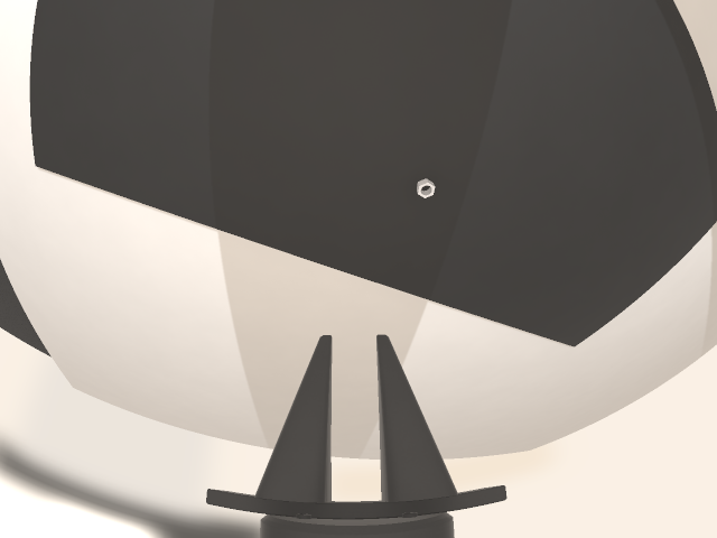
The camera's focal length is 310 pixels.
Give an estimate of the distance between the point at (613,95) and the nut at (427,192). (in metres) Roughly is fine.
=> ~0.14 metres
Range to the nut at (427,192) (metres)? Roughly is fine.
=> ~0.18 metres
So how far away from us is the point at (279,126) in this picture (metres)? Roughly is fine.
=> ~0.15 metres
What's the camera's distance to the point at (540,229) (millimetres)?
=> ~205 millimetres
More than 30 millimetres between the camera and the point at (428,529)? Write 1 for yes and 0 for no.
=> 1
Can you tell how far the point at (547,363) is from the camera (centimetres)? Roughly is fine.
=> ~40 centimetres
